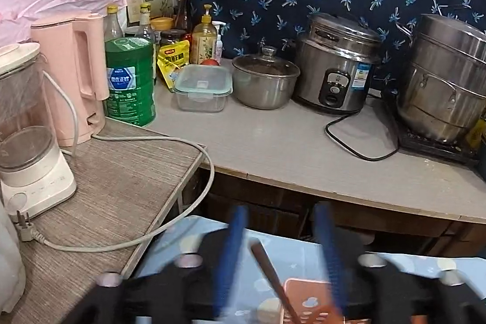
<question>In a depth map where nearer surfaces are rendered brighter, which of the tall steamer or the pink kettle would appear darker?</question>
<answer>the tall steamer</answer>
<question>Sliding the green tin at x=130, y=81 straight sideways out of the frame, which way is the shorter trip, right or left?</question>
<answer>left</answer>
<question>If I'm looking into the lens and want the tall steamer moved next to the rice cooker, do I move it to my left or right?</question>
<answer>right</answer>
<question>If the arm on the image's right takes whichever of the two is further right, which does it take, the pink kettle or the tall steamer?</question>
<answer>the tall steamer</answer>
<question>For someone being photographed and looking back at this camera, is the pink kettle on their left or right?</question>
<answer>right</answer>
